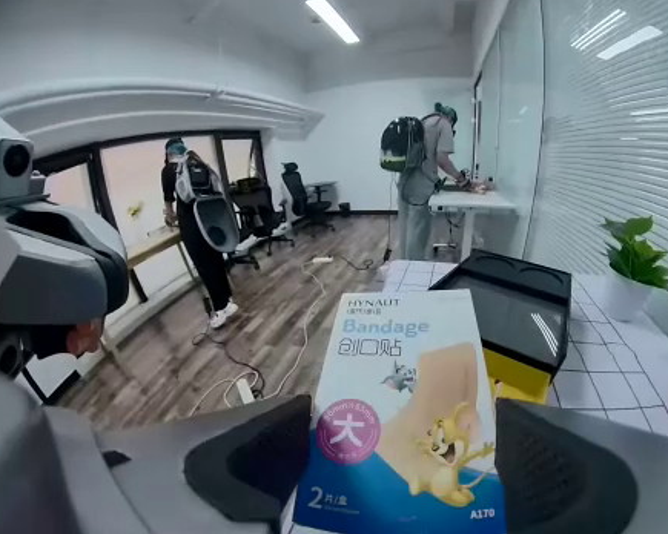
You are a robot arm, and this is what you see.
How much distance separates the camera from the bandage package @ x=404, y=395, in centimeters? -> 9.0 centimeters.
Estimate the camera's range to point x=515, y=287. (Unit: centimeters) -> Close to 30.1 centimeters.
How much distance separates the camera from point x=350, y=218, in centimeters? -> About 454.7 centimeters from the camera.
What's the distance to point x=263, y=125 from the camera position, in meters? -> Roughly 3.578 meters from the viewpoint.
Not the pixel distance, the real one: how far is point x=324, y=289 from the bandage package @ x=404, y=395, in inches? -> Somewhere around 82.7 inches.
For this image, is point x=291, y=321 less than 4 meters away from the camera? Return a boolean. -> true
